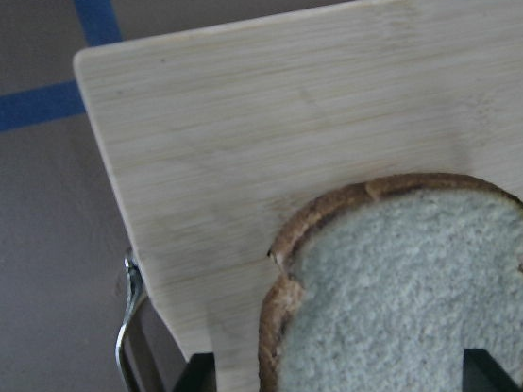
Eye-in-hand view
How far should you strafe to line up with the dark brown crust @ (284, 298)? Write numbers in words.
left two centimetres
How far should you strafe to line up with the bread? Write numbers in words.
right two centimetres
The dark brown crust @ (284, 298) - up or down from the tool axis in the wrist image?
up
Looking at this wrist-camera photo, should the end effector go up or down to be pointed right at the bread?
up
